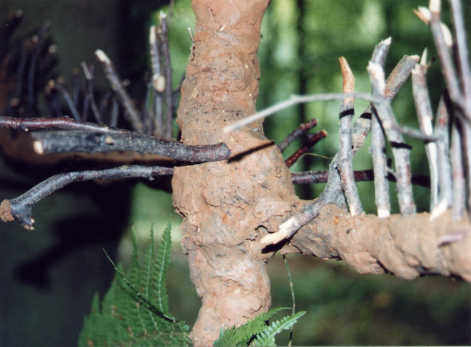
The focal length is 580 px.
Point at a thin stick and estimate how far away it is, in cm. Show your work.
Pixel: (126, 144)
Opposite edges: (34, 138), (230, 153)
Size in pixels = √((230 − 34)² + (153 − 138)²) = 197 px
Physical size ≈ 17.6 cm
Depth = focal length × physical size / size in pixels = 580 × 17.6 / 197 = 51.8 cm
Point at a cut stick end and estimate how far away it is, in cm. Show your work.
Pixel: (274, 238)
Opposite edges: (260, 242), (288, 233)
Size in pixels = √((288 − 260)² + (242 − 233)²) = 29 px
Physical size ≈ 2.8 cm
Depth = focal length × physical size / size in pixels = 580 × 2.8 / 29 = 56.0 cm
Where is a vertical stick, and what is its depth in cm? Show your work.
Pixel: (347, 143)
Opposite edges: (342, 56), (352, 214)
Size in pixels = √((352 − 342)² + (214 − 56)²) = 158 px
Physical size ≈ 15.5 cm
Depth = focal length × physical size / size in pixels = 580 × 15.5 / 158 = 56.9 cm
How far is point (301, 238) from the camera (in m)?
0.597
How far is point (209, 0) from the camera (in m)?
0.626
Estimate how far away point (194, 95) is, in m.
0.639
